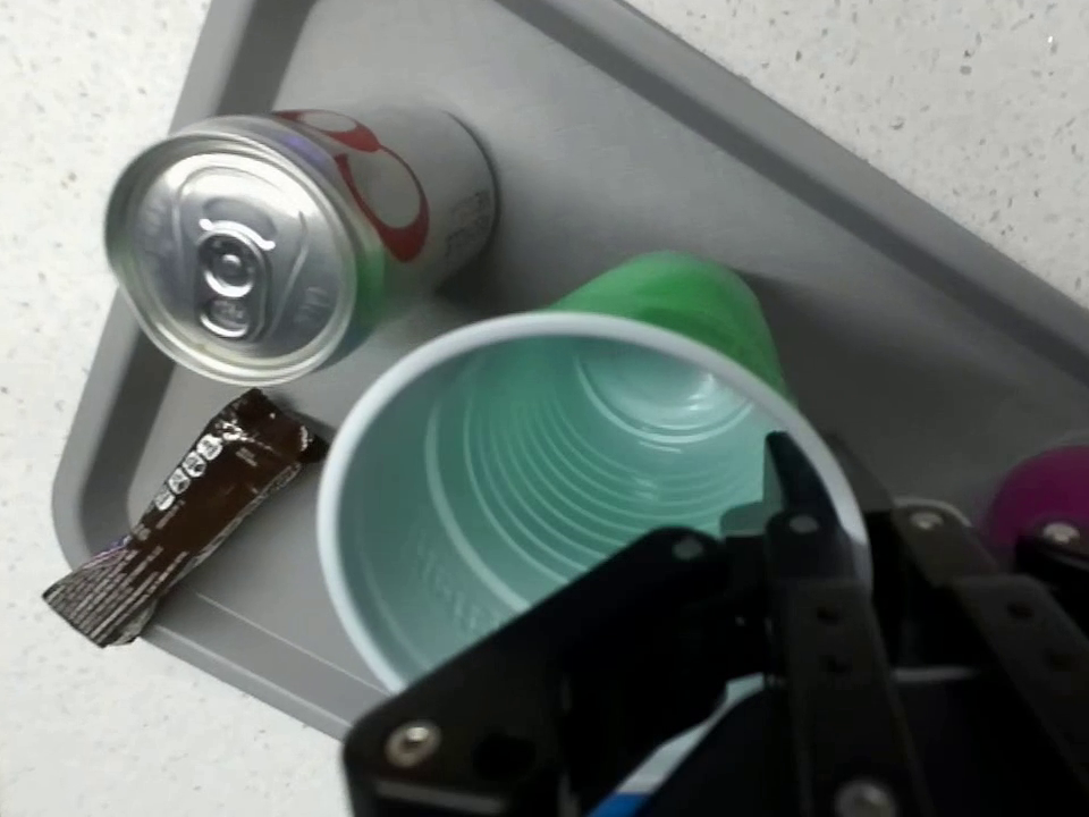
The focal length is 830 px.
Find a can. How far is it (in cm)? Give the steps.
Position in the image: (297, 217)
Endpoints: (250, 116), (361, 339)
Apparent size = √((361 − 250)² + (339 − 116)²) = 249 px
Real size ≈ 5.0 cm
Depth = focal length × real size / apparent size = 830 × 5.0 / 249 = 16.7 cm
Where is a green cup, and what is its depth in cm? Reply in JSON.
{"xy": [559, 432], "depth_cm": 22.5}
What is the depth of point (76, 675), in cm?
37.4
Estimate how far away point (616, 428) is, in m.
0.239
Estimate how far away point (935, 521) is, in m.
0.128
